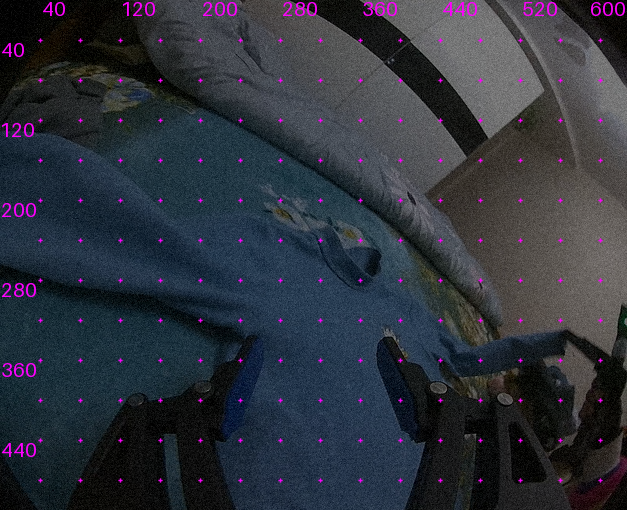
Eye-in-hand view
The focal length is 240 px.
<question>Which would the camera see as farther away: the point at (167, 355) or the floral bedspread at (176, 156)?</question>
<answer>floral bedspread at (176, 156)</answer>
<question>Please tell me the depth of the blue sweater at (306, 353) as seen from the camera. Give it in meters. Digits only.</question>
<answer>0.192</answer>
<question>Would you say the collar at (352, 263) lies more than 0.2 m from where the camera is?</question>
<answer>yes</answer>
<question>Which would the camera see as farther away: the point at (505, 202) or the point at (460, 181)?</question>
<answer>point at (460, 181)</answer>
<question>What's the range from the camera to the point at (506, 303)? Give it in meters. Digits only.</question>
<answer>1.798</answer>
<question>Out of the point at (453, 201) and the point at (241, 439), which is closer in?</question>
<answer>point at (241, 439)</answer>
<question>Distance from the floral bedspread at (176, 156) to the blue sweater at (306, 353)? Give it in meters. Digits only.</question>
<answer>0.267</answer>
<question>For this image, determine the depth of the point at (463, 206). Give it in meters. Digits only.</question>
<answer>2.782</answer>
